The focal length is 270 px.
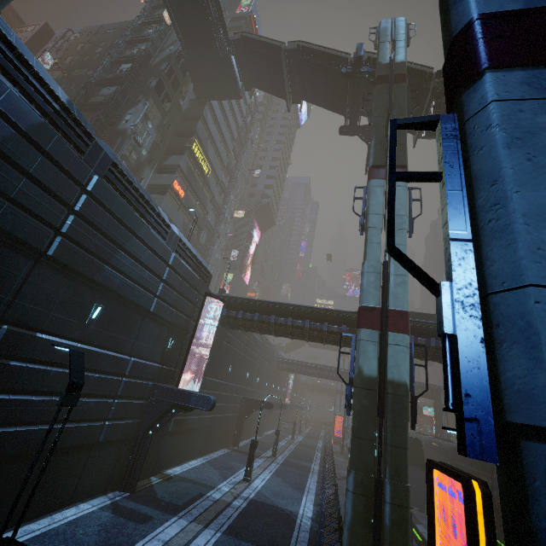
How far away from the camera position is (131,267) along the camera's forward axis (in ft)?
41.8

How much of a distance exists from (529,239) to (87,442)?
15.2 meters

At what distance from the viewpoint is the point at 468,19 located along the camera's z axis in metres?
3.47

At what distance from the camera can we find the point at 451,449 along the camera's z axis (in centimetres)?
2720

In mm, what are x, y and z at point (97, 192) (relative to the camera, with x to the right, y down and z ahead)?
(-6823, -3138, 10625)

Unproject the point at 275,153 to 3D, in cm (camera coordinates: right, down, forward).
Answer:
(54, -3013, 6862)

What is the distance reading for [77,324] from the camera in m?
10.6

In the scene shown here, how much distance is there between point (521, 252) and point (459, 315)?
63cm

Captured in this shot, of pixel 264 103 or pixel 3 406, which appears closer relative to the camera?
pixel 3 406

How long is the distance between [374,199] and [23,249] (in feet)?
51.0

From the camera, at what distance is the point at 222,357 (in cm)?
2483

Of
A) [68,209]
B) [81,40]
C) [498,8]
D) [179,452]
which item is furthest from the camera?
[81,40]

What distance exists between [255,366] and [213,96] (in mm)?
34413

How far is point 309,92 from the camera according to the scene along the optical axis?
28.7m

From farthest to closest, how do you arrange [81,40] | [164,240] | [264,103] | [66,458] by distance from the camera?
[264,103] → [81,40] → [164,240] → [66,458]

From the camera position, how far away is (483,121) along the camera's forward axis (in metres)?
2.73

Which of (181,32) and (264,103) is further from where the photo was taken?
(264,103)

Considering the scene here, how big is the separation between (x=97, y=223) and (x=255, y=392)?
31.6 meters

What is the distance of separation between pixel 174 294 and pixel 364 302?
1074cm

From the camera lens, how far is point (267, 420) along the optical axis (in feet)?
153

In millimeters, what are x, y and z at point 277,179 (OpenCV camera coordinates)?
(1166, -23205, 67812)

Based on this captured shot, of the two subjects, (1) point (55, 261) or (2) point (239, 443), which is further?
(2) point (239, 443)

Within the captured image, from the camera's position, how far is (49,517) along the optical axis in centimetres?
1004
